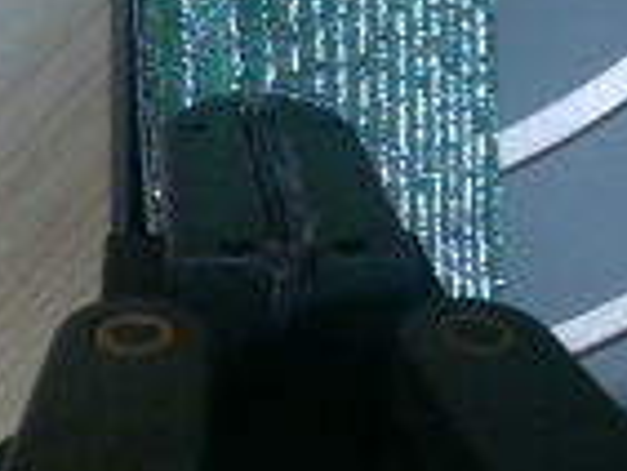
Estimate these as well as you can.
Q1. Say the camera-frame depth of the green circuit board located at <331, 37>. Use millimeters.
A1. Approx. 140 millimeters

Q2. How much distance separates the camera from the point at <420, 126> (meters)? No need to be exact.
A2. Approx. 0.16 meters

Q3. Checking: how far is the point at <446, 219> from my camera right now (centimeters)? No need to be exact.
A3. Approx. 17 centimeters

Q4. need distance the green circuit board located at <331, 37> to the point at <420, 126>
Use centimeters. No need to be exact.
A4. Approx. 3 centimeters

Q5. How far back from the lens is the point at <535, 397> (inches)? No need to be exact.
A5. Approx. 3 inches

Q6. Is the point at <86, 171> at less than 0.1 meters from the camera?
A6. No

